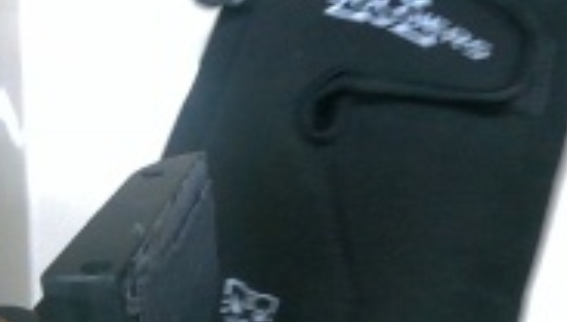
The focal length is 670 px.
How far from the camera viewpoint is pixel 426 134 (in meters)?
0.193

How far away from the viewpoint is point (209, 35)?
20.4 cm

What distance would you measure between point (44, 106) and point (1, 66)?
0.051 feet

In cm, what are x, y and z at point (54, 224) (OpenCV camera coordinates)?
(-6.2, 1.8, 19.1)

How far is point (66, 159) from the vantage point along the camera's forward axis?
0.643 feet

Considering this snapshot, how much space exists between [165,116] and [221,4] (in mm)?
38

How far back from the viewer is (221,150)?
194 millimetres

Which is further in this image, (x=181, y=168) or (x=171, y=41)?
(x=171, y=41)

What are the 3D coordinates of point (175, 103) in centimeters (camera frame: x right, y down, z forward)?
(-3.0, -1.6, 20.1)

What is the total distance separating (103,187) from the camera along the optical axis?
0.194 meters

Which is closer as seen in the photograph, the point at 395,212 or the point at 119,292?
the point at 119,292

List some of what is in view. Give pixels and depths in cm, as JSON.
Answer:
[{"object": "black glove", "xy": [376, 153], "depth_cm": 19.2}]

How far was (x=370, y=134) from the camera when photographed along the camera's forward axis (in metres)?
0.194

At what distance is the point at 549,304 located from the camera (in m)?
0.176

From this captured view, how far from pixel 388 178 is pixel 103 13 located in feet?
0.316

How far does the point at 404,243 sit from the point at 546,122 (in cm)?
5.7

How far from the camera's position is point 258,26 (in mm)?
205

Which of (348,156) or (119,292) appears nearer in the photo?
(119,292)
